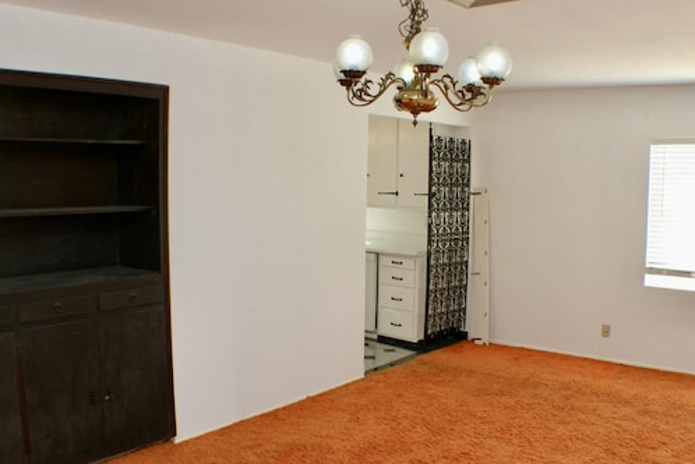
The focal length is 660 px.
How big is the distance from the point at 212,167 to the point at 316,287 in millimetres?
1284

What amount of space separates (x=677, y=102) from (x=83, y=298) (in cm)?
486

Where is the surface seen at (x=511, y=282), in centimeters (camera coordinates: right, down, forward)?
(164, 50, 655)

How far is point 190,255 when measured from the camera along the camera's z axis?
413cm

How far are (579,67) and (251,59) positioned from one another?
7.68 ft

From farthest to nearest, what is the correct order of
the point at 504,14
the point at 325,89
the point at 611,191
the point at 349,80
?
the point at 611,191 > the point at 325,89 > the point at 504,14 > the point at 349,80

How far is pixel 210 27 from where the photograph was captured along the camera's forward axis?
377cm

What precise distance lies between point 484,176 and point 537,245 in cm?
89

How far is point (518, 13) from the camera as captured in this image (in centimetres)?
317

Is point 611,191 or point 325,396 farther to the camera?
point 611,191

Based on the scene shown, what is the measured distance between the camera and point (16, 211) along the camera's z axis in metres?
3.40

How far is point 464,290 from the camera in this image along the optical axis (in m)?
6.73

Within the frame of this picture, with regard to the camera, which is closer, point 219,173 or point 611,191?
point 219,173

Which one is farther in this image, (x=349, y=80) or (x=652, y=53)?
(x=652, y=53)

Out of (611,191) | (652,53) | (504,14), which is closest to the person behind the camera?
(504,14)

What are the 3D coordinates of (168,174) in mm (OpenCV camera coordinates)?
(-1054, -335, 3965)

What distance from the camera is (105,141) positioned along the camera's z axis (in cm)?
372

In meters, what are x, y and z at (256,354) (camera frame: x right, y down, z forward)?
(-0.63, 0.85, 4.58)

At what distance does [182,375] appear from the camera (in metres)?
4.15

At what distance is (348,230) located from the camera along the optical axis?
205 inches

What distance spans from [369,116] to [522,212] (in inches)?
72.5

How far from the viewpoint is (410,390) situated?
5088mm

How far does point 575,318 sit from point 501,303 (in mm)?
755
